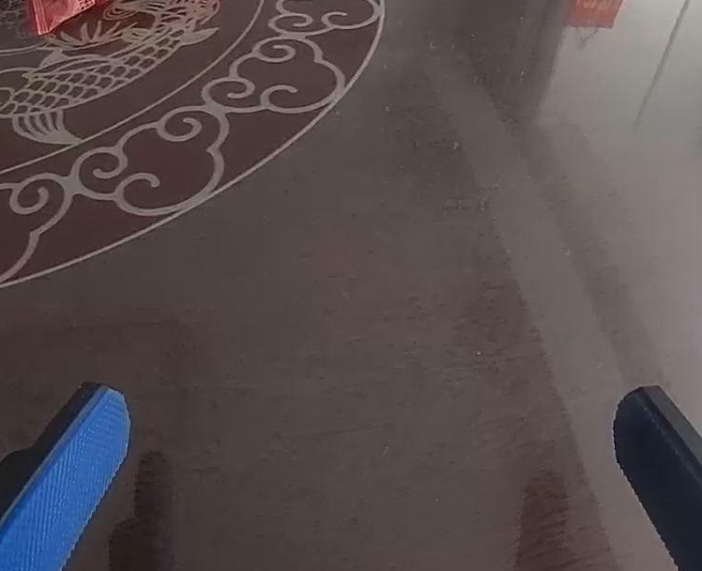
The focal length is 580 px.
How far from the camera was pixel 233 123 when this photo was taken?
0.194m

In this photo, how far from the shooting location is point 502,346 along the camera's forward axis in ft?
0.490

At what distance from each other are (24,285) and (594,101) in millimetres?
219

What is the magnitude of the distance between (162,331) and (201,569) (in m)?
0.062

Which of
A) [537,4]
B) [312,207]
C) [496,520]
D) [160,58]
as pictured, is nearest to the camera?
[496,520]

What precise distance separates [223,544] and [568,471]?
82mm

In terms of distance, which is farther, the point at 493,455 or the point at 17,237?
the point at 17,237

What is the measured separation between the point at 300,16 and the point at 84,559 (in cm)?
22.4

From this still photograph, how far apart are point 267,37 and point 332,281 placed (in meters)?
0.126

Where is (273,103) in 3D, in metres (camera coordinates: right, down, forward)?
(-0.028, -0.065, 0.201)

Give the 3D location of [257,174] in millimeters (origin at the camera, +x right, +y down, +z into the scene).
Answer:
(-30, -35, 180)

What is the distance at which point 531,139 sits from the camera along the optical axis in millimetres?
197

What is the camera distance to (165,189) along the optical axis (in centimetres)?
17.5

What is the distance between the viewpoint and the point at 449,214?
17.4 centimetres

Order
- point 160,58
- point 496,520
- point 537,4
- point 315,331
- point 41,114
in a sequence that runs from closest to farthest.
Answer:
point 496,520
point 315,331
point 41,114
point 160,58
point 537,4

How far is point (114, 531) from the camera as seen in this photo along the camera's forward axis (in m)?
0.117

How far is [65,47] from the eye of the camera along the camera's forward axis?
0.722 feet

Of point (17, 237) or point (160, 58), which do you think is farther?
point (160, 58)

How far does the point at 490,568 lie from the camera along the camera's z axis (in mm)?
117

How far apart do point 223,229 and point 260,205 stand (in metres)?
0.014

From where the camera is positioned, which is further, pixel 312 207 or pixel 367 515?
pixel 312 207

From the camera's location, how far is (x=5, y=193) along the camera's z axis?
171mm

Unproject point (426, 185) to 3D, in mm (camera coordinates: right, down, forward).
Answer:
(24, -32, 181)
